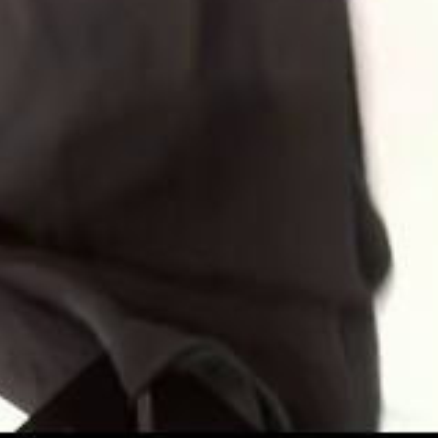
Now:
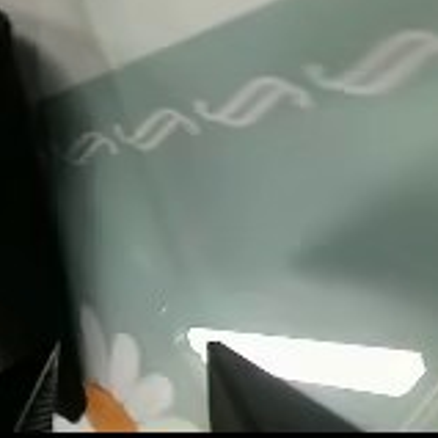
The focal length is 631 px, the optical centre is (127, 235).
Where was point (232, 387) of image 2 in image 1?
on the gripper
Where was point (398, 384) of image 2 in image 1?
out of view
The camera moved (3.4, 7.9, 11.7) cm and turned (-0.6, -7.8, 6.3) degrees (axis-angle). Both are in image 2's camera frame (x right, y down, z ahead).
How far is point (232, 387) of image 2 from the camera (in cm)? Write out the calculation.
Same point in image 1: it moves with the camera, so can't triangulate
Estimated depth ≈ 16.5 cm
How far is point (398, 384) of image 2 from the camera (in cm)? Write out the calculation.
Same point in image 1: out of view, so can't triangulate
Estimated depth ≈ 15.3 cm
